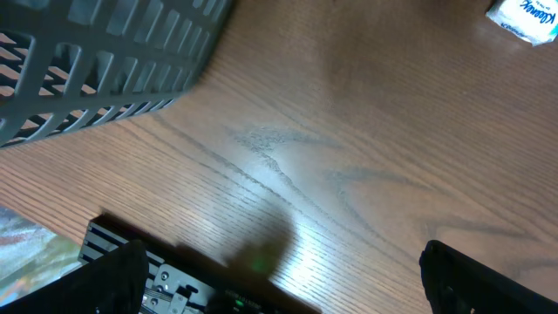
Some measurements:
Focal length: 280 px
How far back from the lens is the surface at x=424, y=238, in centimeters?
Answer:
About 30.5 cm
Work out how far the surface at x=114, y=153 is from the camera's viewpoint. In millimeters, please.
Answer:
About 341 mm
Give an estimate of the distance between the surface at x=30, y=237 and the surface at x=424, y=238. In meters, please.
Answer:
About 0.503 m
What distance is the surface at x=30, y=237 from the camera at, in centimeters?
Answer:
About 38.3 cm
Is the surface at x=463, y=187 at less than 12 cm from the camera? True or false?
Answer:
False
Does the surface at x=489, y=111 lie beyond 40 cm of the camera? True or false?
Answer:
False
